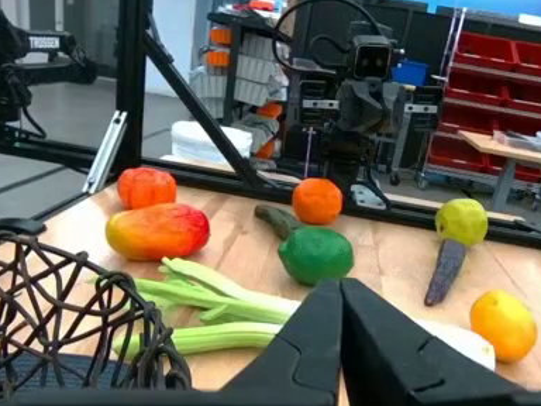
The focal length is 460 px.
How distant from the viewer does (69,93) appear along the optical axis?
5420 millimetres

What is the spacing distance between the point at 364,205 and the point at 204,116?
0.953 ft

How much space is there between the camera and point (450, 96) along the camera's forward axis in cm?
397.2

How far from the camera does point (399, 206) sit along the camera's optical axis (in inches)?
29.96

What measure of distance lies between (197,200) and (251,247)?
16.7 cm

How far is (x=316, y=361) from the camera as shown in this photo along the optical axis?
0.209 feet

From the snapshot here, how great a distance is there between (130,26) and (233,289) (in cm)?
48.1

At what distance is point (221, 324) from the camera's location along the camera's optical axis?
0.371 meters

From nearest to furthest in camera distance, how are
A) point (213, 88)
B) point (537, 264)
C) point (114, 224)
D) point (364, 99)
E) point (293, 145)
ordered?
point (114, 224) → point (364, 99) → point (537, 264) → point (213, 88) → point (293, 145)

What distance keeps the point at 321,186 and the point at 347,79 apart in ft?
0.511

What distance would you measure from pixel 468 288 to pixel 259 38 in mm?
2275

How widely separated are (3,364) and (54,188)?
2924 mm

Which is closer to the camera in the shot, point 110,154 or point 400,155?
point 110,154

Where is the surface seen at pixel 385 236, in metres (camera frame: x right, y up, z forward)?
(0.172, -0.049, 0.667)

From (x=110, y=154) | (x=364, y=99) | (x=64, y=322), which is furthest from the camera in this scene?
(x=110, y=154)

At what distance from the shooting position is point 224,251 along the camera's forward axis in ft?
1.792

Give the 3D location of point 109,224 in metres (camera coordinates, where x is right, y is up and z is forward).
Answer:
(-0.164, -0.023, 0.472)

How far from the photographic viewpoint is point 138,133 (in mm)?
755

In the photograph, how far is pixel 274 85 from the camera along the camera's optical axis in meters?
2.629

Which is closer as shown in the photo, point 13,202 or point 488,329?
point 488,329

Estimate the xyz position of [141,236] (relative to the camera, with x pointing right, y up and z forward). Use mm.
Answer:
(-130, -34, 466)

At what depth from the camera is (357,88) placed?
560 millimetres

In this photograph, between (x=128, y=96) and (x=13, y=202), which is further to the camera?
(x=13, y=202)
